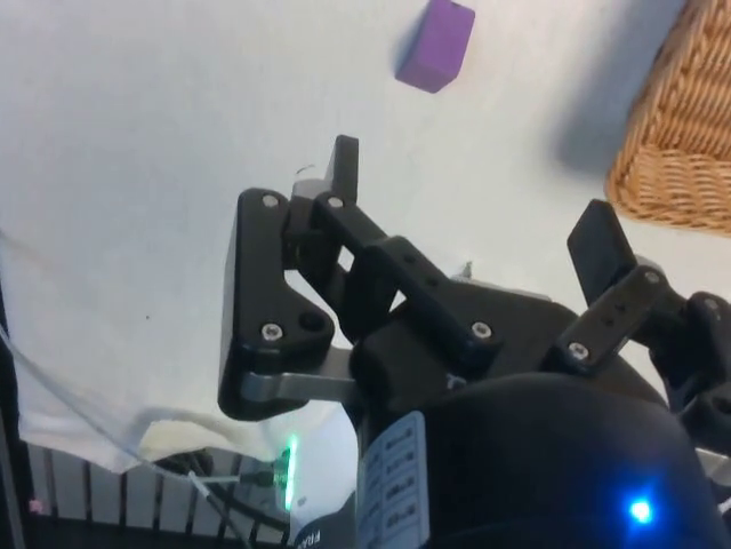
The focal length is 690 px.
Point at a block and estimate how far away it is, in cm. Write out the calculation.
Location: (432, 63)
Edges: (417, 36), (463, 57)
Size in pixels = √((463 - 417)² + (57 - 36)²) = 51 px
Real size ≈ 3.0 cm
Distance from the camera = focal length · real size / size in pixels = 690 · 3.0 / 51 = 40.6 cm
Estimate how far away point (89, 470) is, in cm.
76.5
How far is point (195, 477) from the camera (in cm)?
75.1
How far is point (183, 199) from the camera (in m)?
0.527
